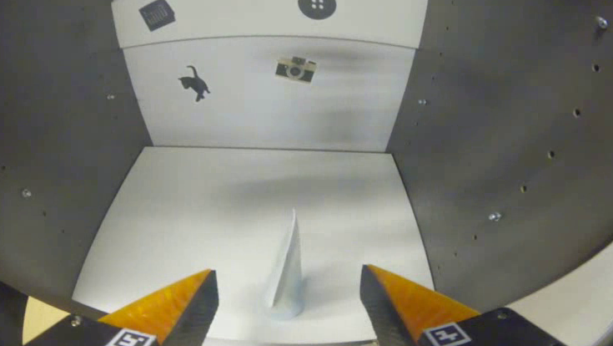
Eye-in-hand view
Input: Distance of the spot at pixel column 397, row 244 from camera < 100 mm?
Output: no
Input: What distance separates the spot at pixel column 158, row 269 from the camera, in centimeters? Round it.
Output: about 21 cm
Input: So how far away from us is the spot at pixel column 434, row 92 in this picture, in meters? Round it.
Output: about 0.24 m
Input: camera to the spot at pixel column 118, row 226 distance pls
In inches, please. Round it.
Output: about 9 in
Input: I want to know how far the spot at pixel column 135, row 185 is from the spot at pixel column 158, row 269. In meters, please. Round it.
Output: about 0.13 m
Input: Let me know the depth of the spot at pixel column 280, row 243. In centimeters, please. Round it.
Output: about 25 cm
